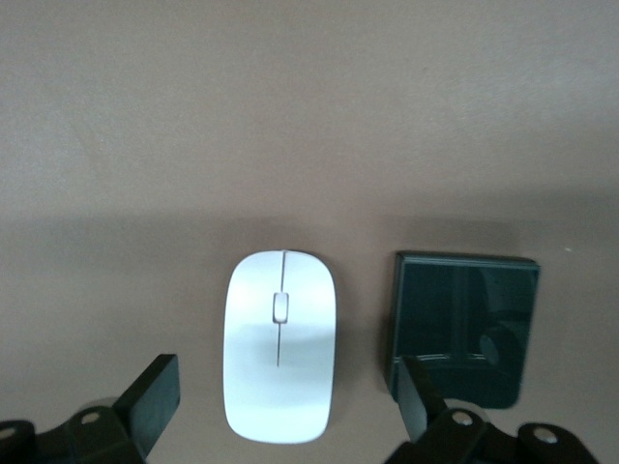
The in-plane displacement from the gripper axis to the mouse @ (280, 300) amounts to 0.5 cm to the left and 2.9 cm up.
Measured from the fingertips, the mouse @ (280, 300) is 3.8 cm away.
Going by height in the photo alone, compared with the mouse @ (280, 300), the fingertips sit lower.
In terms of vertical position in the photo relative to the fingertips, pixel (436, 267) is further up.
